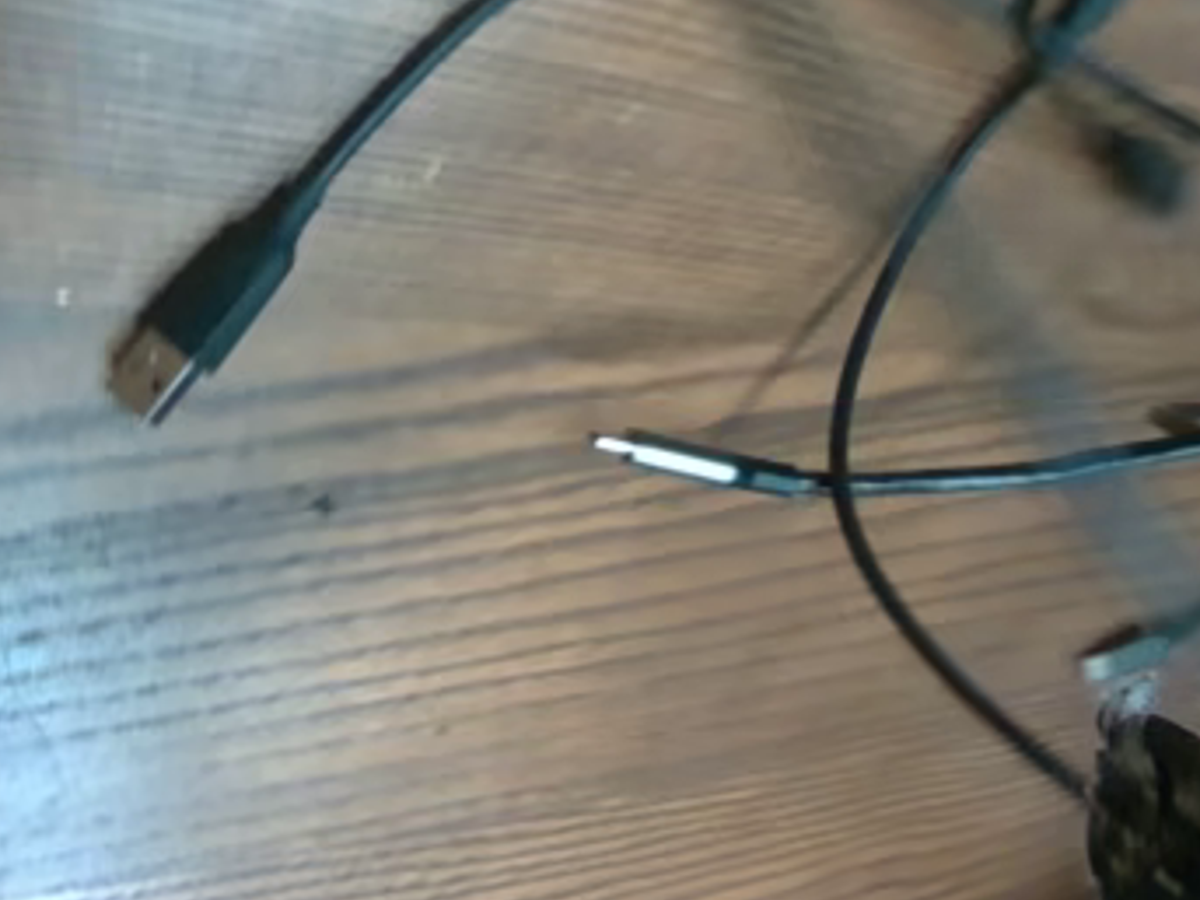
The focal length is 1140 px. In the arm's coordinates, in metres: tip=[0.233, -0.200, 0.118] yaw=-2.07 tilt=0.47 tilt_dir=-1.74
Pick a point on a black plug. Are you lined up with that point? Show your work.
Black plug: pixel (176, 365)
Spot straight below the gripper: (239, 344)
Error right in the image ≈ -0.011 m
Error up in the image ≈ -0.003 m
Image right, in the arm's axes = (cos(yaw), sin(yaw)) = (cos(-2.07), sin(-2.07)) = (-0.479, -0.878)
Image up, in the arm's axes = (-sin(yaw), cos(yaw)) = (0.878, -0.479)
Move = error right · image right + error up · image up = -0.011 · (-0.479, -0.878) + (-0.003) · (0.878, -0.479) = (0.003, 0.011) m
New position = tip + move = (0.233, -0.200) + (0.003, 0.011) = (0.236, -0.189) m
Distance to move = √(0.003² + 0.011²) = 0.011 m
Lined up (within 0.02 m)? 0.011 < 0.02, so yes
